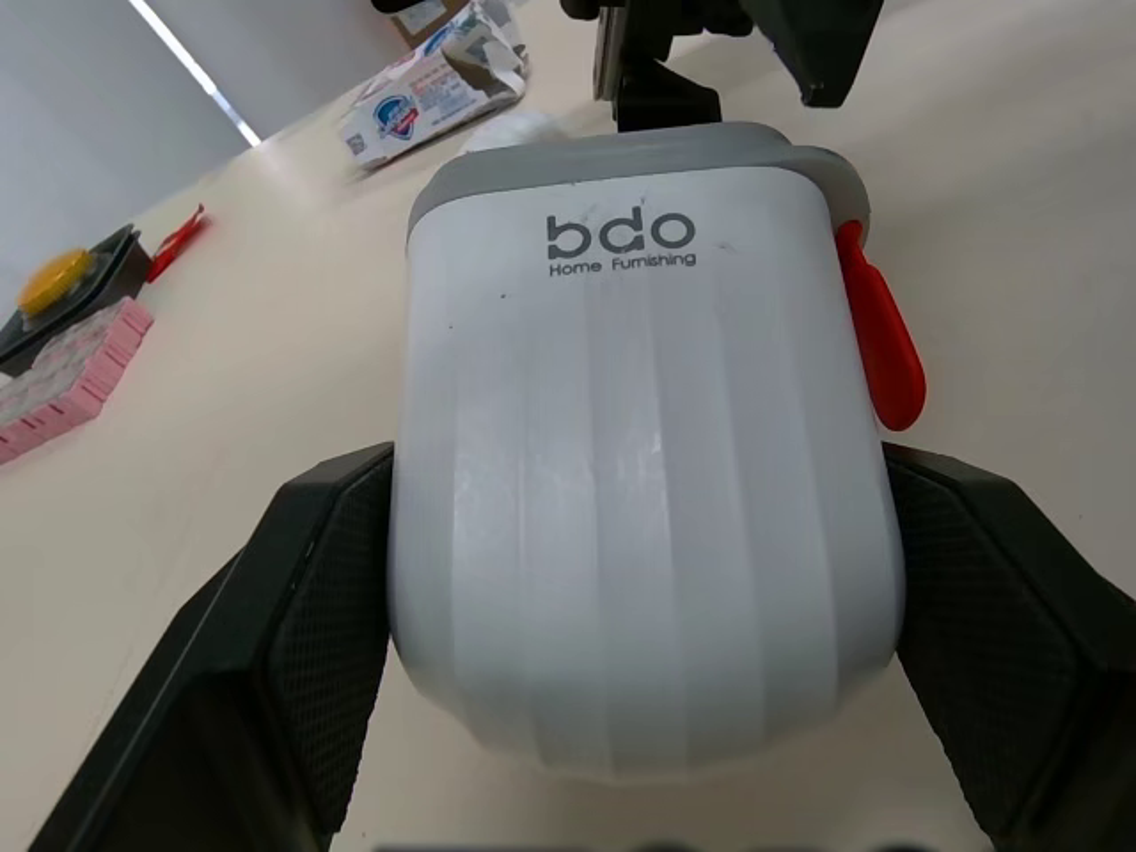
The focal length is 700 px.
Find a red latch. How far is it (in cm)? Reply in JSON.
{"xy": [883, 338], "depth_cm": 10.8}
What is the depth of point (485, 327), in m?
0.088
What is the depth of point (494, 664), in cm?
7.2
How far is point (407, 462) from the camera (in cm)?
8.5
